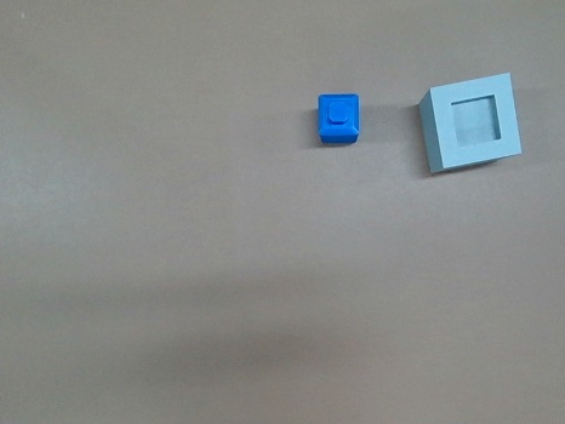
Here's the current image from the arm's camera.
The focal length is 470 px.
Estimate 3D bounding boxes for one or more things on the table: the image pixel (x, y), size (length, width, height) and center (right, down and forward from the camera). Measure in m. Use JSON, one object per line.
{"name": "blue toy block", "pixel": [473, 122], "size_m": [0.099, 0.092, 0.080], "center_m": [0.217, -0.100, 0.549]}
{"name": "blue toy block", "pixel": [338, 113], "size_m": [0.052, 0.047, 0.066], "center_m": [0.071, -0.109, 0.577]}

